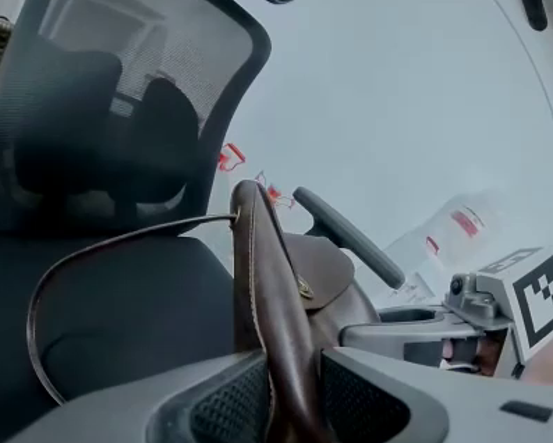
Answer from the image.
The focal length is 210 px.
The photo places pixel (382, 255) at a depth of 30 centimetres.
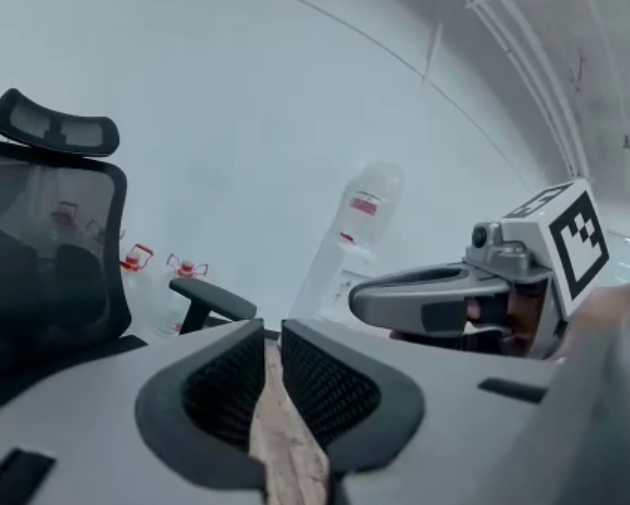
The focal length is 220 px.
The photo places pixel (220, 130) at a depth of 95 centimetres.
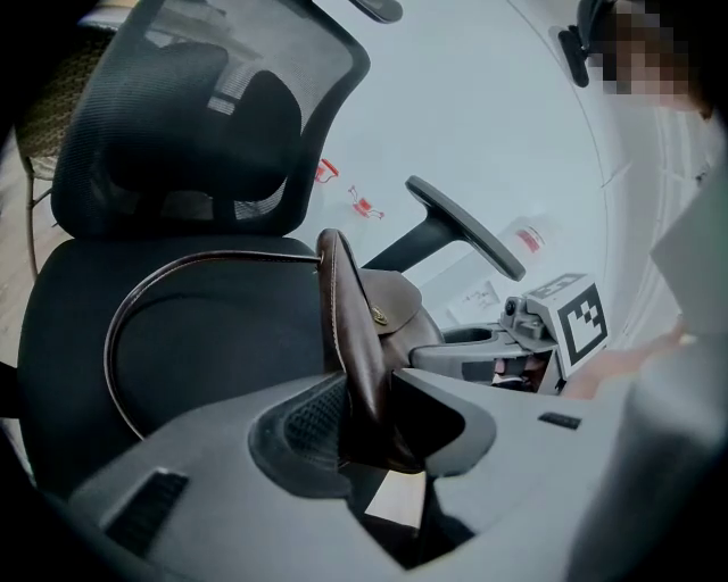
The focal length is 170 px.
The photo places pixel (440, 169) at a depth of 72 centimetres.
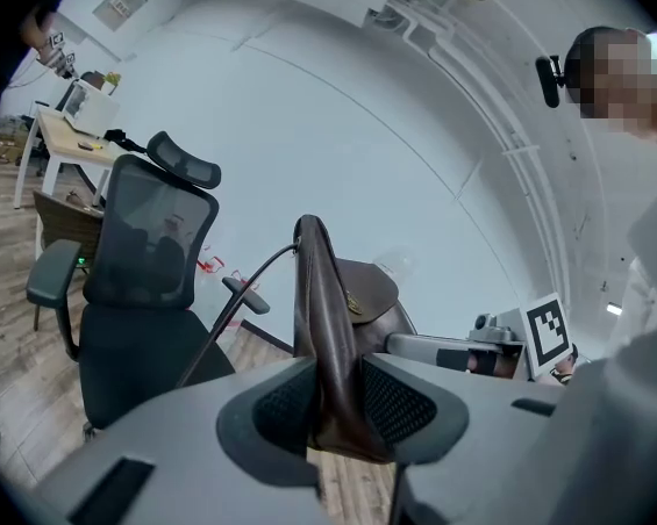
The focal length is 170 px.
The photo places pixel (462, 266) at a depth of 154 centimetres.
